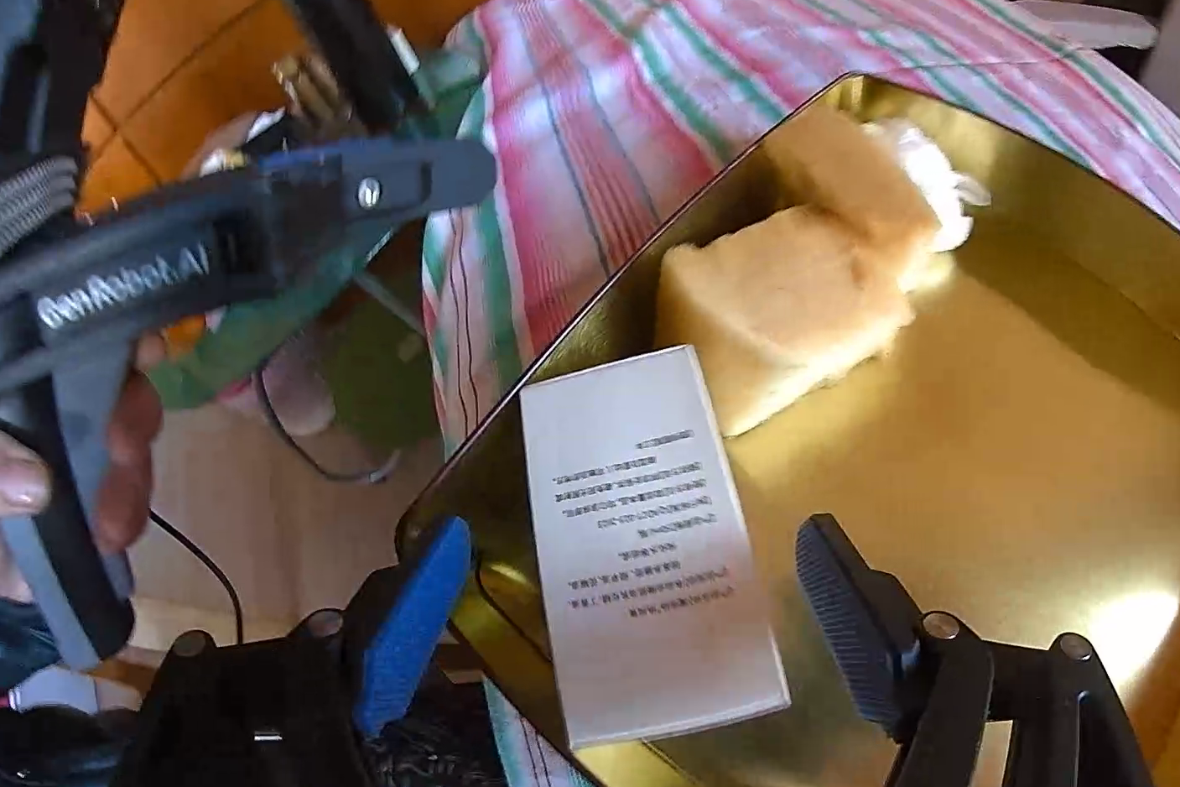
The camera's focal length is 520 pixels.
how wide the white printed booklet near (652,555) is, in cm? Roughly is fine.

around 5 cm

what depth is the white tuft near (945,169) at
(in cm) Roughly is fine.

around 18 cm

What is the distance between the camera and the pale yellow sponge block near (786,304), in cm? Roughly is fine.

around 15 cm

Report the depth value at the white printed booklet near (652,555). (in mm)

around 110 mm

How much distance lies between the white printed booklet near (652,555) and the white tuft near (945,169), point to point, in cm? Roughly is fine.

around 19 cm

